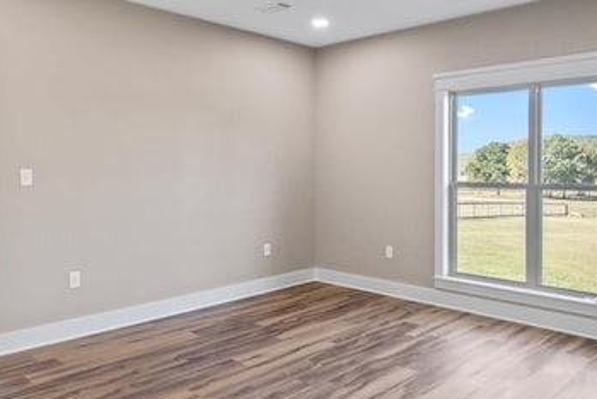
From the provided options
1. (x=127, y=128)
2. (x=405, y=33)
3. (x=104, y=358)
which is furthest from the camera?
(x=405, y=33)

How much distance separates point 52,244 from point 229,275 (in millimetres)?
1838

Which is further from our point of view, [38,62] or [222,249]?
[222,249]

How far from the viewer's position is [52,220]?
13.6ft

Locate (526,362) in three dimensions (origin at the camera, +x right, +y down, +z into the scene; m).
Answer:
(1.63, 1.16, 3.73)

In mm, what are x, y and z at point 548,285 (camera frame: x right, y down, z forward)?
(2221, 756, 4599)

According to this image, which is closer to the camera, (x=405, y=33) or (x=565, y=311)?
(x=565, y=311)

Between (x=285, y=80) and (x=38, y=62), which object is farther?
(x=285, y=80)

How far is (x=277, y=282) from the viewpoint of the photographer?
19.4 feet

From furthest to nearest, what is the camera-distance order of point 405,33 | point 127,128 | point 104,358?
point 405,33 > point 127,128 > point 104,358

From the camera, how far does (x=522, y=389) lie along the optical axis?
10.8 feet

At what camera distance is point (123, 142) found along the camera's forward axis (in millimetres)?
4528

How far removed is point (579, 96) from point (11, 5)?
4.60 metres

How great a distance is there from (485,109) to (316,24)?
1886mm

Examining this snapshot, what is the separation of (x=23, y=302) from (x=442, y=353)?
125 inches

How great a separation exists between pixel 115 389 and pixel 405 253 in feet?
10.5

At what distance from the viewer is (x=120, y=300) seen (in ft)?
15.0

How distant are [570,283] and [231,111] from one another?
358 cm

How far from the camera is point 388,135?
18.3ft

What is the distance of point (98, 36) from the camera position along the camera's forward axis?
4.31m

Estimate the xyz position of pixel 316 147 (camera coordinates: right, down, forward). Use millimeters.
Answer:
(224, -645, 6292)

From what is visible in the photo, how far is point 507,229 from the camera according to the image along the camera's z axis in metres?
4.87

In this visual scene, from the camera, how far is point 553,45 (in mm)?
4348
